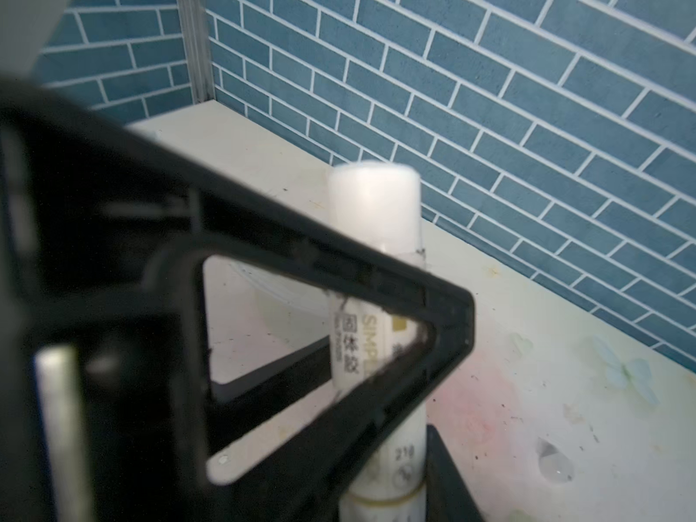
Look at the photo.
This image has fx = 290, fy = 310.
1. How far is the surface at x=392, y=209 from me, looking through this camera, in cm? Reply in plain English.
The distance from the camera to the surface at x=392, y=209 is 6.9 centimeters.
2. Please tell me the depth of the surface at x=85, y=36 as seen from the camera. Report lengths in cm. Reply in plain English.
The surface at x=85, y=36 lies at roughly 49.8 centimeters from the camera.
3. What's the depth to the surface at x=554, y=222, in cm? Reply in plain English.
Seen from the camera, the surface at x=554, y=222 lies at a depth of 46.6 centimeters.
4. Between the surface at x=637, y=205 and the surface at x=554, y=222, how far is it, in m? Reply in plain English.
The distance from the surface at x=554, y=222 to the surface at x=637, y=205 is 0.106 meters.
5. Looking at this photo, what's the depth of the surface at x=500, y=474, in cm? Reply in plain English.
From the viewpoint of this photo, the surface at x=500, y=474 is 29.7 centimeters away.
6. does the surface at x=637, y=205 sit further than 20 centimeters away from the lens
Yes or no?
yes
